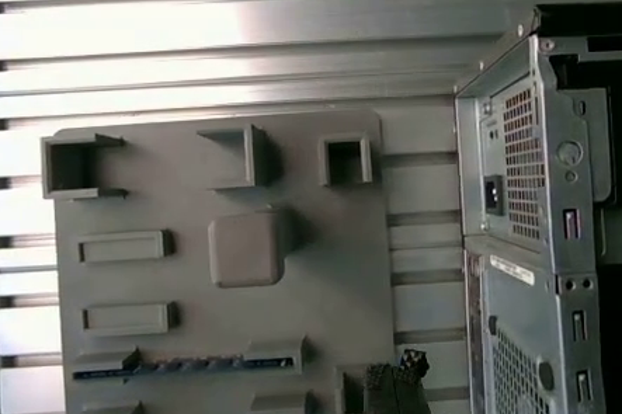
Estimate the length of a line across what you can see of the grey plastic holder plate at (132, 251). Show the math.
Real size ≈ 21.8 cm
Opposite edges: (59, 287), (389, 265)
Size in the image = sqrt((389 - 59)^2 + (287 - 265)^2) = 331 px
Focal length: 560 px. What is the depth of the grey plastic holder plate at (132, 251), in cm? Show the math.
Distance from the camera = focal length * real size / size in the image = 560 * 21.8 / 331 = 36.9 cm
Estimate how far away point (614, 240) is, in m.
0.221
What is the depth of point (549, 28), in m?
0.210
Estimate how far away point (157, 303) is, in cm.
35.7
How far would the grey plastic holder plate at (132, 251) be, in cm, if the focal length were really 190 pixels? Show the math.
Distance from the camera = focal length * real size / size in the image = 190 * 21.8 / 331 = 12.5 cm
